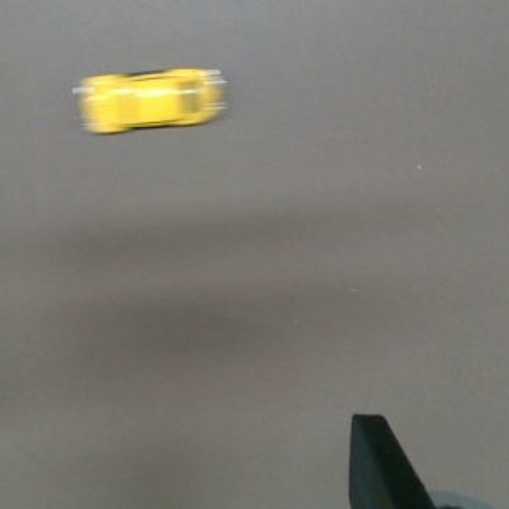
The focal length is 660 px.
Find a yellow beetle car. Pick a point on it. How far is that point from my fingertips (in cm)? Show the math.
Where the fingertips would meet: pixel (160, 425), depth ~ 16.4 cm
Yellow beetle car: pixel (186, 95), depth ~ 54.6 cm
Ahead = object depth - fingertip depth = 54.6 - 16.4 = 38.2 cm
Right of the fingertips ~ -0.2 cm
Down from the fingertips ~ -13.1 cm
Straight-line distance = sqrt(ahead**2 + right**2 + down**2) = sqrt(38.2**2 + (-0.2)**2 + (-13.1)**2) = 40.4 cm
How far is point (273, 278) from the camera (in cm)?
58.1
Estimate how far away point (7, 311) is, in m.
0.59
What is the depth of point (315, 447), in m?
0.61
